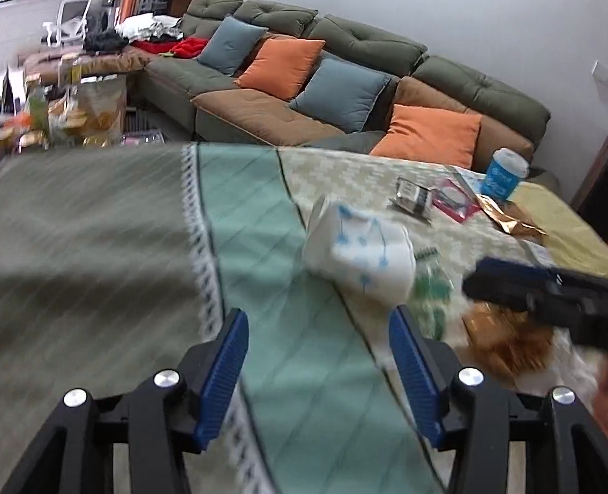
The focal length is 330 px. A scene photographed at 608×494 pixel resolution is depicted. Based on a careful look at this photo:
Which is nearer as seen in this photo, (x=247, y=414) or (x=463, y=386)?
(x=463, y=386)

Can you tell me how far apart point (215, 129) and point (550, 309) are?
154.7 centimetres

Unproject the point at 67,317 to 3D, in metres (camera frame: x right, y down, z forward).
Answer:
(-0.132, 0.041, 0.147)

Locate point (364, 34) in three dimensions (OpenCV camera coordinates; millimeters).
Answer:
(317, -1149, 1496)

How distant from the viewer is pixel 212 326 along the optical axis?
17.9 centimetres

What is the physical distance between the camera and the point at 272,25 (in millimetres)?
1755

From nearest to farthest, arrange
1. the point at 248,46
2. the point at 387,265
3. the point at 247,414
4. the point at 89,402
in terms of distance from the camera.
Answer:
the point at 89,402
the point at 247,414
the point at 387,265
the point at 248,46

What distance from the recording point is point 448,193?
38.9 cm

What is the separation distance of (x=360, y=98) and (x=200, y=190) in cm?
134.6

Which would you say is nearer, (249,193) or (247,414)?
(247,414)

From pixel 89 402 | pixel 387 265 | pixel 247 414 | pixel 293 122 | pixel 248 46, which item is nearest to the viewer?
pixel 89 402

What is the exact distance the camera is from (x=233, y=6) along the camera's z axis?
1946 millimetres

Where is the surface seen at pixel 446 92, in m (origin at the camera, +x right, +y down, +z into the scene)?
(0.663, -0.718, 1.321)

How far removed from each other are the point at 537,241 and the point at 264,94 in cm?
155.4

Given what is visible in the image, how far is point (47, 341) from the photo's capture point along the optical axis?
132 millimetres

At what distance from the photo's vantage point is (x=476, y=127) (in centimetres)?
117.4

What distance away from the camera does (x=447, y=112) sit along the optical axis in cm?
123.1

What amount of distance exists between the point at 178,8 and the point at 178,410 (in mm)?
3485

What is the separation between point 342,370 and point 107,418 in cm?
13.7

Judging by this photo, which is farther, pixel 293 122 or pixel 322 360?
pixel 293 122

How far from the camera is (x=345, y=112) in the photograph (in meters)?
1.416

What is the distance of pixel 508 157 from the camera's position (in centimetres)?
40.0

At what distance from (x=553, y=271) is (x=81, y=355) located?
28.8 cm
